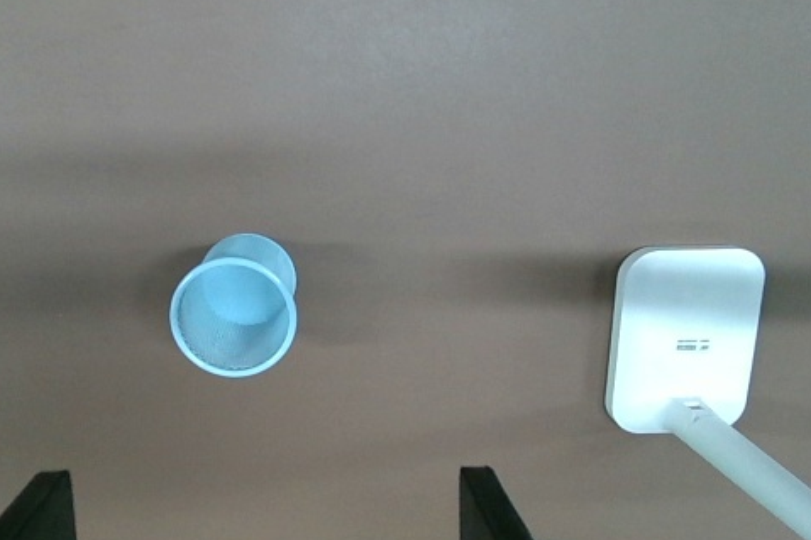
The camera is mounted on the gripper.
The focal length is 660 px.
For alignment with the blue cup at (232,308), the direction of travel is left.
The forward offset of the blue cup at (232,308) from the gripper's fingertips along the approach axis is 386 millimeters.
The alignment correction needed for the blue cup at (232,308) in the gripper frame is 51 millimeters to the left and 42 millimeters down.
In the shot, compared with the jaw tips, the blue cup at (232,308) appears higher.
